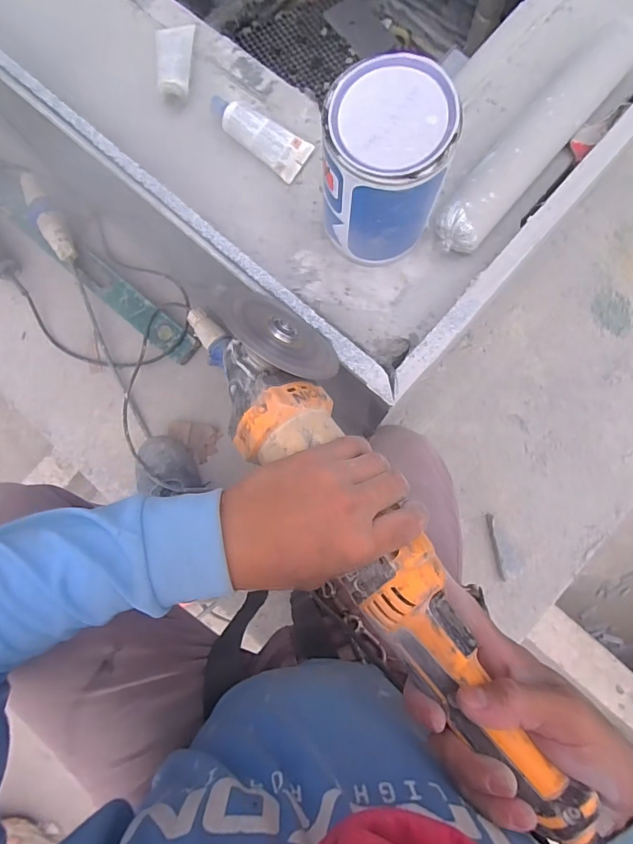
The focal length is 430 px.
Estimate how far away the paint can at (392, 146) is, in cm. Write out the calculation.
Edge pixels: (391, 53), (391, 263)
Physical span ≈ 18.0 cm
Span in the image = 263 − 53 = 210 px
Distance from the camera = focal length × physical span ÷ span in the image = 430 × 18.0 ÷ 210 = 36.9 cm
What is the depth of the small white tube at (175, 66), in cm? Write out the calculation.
Edge pixels: (175, 27), (168, 97)
Physical span ≈ 7.4 cm
Span in the image = √((175 − 168)² + (97 − 27)²) = 70 px
Distance from the camera = focal length × physical span ÷ span in the image = 430 × 7.4 ÷ 70 = 45.5 cm
